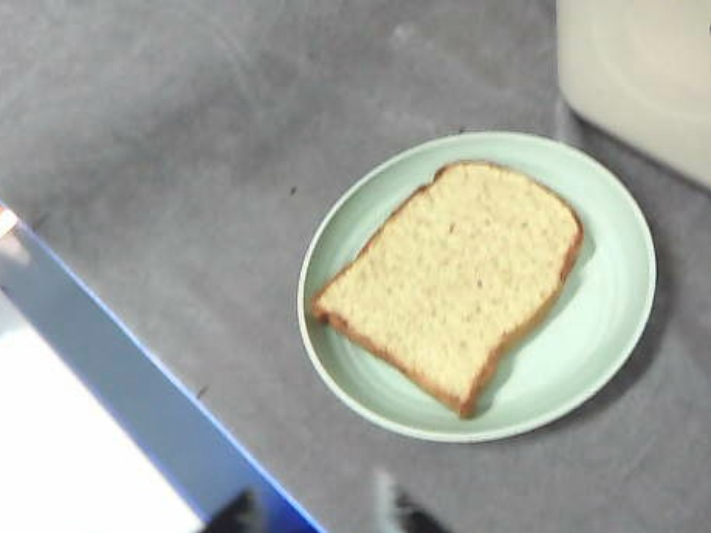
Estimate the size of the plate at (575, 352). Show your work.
Physical span ≈ 19.8 cm
Edges: (299, 286), (654, 286)
Span in the image = 654 - 299 = 355 px
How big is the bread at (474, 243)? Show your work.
Physical span ≈ 13.9 cm
Edges: (389, 361), (524, 176)
Span in the image = √((524 - 389)² + (361 - 176)²) = 229 px
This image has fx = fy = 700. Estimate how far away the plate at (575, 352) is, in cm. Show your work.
Distance from the camera = focal length × physical span / span in the image = 700 × 19.8 / 355 = 39.0 cm
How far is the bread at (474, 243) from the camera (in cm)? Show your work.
Distance from the camera = focal length × physical span / span in the image = 700 × 13.9 / 229 = 42.5 cm
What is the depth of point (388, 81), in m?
0.503
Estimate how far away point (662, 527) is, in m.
0.341
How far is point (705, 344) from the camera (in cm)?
36.8
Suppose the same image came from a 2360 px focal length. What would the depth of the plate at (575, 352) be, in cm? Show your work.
Distance from the camera = focal length × physical span / span in the image = 2360 × 19.8 / 355 = 131.6 cm
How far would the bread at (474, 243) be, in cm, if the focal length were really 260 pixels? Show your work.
Distance from the camera = focal length × physical span / span in the image = 260 × 13.9 / 229 = 15.8 cm
